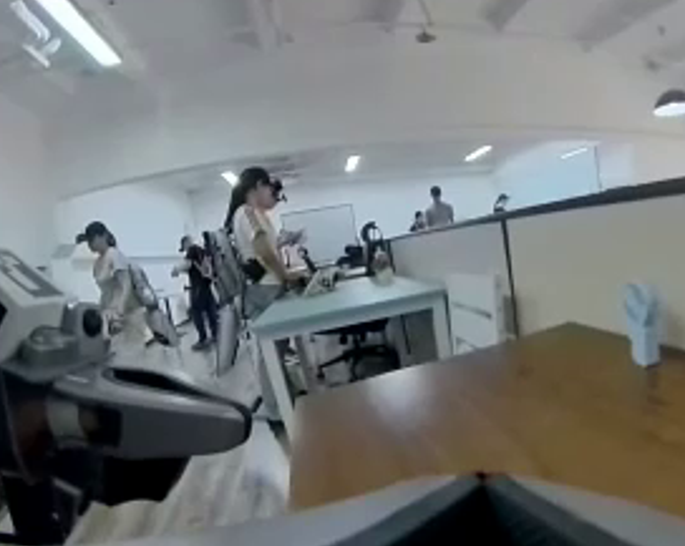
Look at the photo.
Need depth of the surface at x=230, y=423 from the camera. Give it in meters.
0.190 m.

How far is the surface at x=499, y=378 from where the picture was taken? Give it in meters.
0.541 m.

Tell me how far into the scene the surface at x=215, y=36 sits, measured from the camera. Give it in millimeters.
3893 mm.

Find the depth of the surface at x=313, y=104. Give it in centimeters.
407.8 cm.

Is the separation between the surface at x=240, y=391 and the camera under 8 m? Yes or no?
Yes.

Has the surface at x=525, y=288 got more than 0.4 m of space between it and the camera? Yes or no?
Yes.

